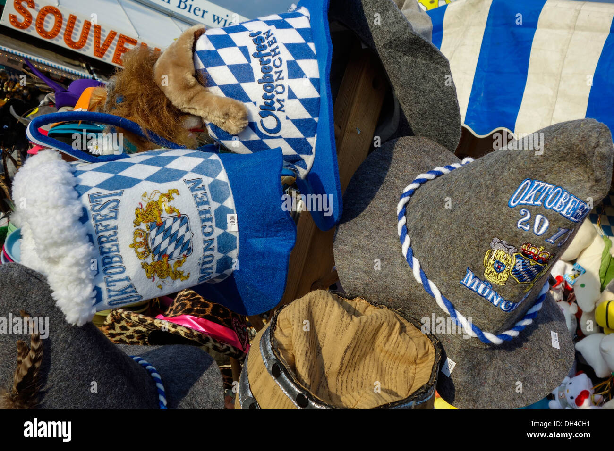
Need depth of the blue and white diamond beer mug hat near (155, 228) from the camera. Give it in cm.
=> ~49 centimeters
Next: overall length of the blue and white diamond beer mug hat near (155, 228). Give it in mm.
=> ~310 millimeters
